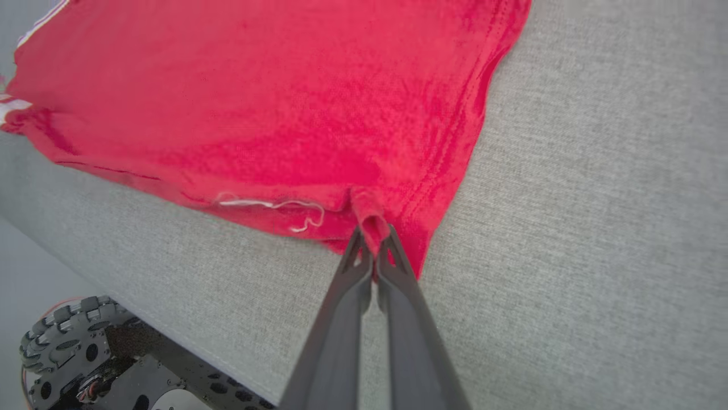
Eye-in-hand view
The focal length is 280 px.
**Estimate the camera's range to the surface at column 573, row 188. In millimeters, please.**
123 mm.

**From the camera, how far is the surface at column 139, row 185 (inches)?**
7.0 in.

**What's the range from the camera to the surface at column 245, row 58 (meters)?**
0.177 m.

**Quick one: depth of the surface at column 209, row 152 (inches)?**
6.5 in.

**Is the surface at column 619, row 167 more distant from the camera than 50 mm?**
Yes.

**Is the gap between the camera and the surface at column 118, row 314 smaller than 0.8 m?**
Yes.

